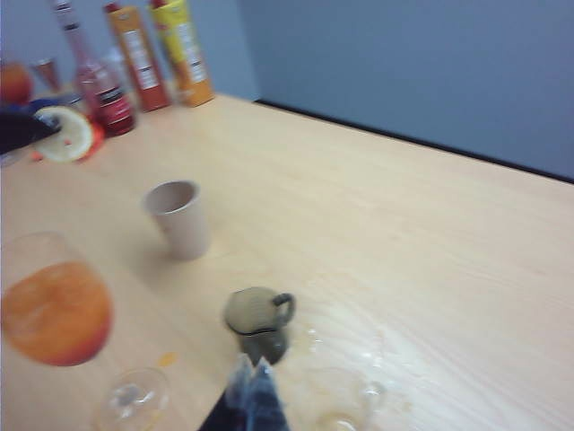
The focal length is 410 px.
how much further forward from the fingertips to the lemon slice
approx. 25.9 cm
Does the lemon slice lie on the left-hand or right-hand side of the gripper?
left
